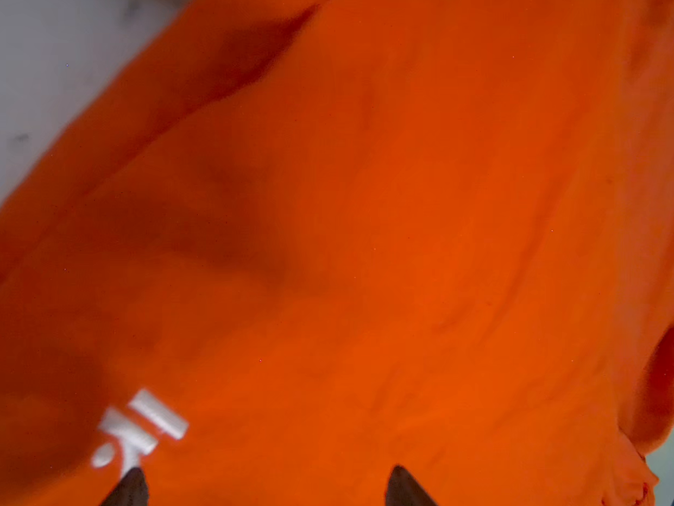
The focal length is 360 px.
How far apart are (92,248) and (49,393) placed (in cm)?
4.2

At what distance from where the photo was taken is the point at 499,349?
0.646 ft

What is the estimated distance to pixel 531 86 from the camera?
155 mm

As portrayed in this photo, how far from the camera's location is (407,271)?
0.146m

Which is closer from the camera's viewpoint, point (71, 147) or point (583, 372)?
point (71, 147)

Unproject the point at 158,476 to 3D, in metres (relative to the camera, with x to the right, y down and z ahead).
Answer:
(-0.061, 0.072, 0.112)

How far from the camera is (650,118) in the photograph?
0.825 feet

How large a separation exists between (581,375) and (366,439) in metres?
0.154

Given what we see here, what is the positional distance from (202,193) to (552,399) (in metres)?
0.235

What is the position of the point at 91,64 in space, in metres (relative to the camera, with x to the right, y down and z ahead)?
(-0.062, -0.045, 0.085)

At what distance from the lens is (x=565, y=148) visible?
0.580ft

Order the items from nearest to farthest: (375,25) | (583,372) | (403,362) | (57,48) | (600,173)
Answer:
(57,48) < (375,25) < (403,362) < (600,173) < (583,372)

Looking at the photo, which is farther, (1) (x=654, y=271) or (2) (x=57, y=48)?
(1) (x=654, y=271)

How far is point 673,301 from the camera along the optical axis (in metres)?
0.377

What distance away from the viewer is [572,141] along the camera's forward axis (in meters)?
0.177

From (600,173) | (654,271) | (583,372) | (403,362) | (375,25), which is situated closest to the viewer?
(375,25)

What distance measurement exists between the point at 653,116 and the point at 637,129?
18 mm

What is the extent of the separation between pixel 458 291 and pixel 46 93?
0.156 meters

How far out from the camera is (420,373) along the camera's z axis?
0.169 m

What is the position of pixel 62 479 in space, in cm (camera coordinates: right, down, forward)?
(-8.2, 6.3, 9.2)

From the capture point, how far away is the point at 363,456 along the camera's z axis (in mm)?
164

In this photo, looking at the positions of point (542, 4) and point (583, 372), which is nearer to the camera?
point (542, 4)

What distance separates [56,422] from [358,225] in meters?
0.110
